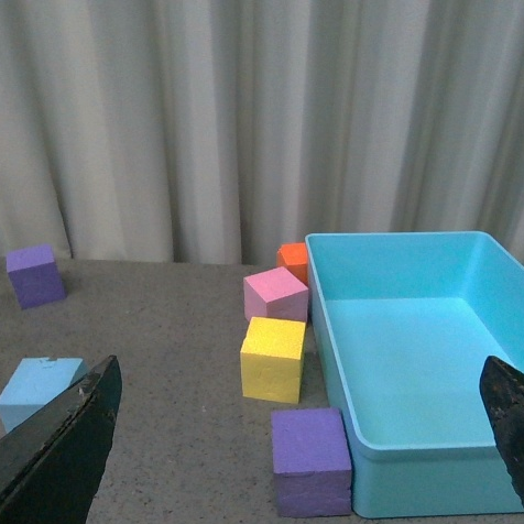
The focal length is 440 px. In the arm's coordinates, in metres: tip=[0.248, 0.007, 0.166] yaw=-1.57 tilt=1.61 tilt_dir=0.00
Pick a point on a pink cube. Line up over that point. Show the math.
Pink cube: at (276, 295)
Spot straight below the gripper: below the image
Offset right in the image ≈ 0.009 m
Offset up in the image ≈ 0.361 m
Image right, in the arm's axes = (cos(yaw), sin(yaw)) = (cos(-1.57), sin(-1.57)) = (0.001, -1.000)
Image up, in the arm's axes = (-sin(yaw), cos(yaw)) = (1.000, 0.001)
Move = offset right * image right + offset up * image up = 0.009 * (0.001, -1.000) + 0.361 * (1.000, 0.001) = (0.361, -0.009) m
New position = tip + move = (0.248, 0.007) + (0.361, -0.009) = (0.609, -0.002) m
Length of the move = sqrt(0.361^2 + (-0.009)^2) = 0.361 m
Lined up already (within 0.02 m)? 0.361 >= 0.02, so no
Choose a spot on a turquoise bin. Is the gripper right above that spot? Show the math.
Turquoise bin: at (432, 484)
Spot straight below the gripper: below the image
Offset right in the image ≈ 0.113 m
Offset up in the image ≈ 0.129 m
Image right, in the arm's axes = (cos(yaw), sin(yaw)) = (cos(-1.57), sin(-1.57)) = (0.001, -1.000)
Image up, in the arm's axes = (-sin(yaw), cos(yaw)) = (1.000, 0.001)
Move = offset right * image right + offset up * image up = 0.113 * (0.001, -1.000) + 0.129 * (1.000, 0.001) = (0.129, -0.113) m
New position = tip + move = (0.248, 0.007) + (0.129, -0.113) = (0.377, -0.106) m
Length of the move = sqrt(0.129^2 + (-0.113)^2) = 0.171 m
Lined up (within 0.02 m)? 0.171 >= 0.02, so no
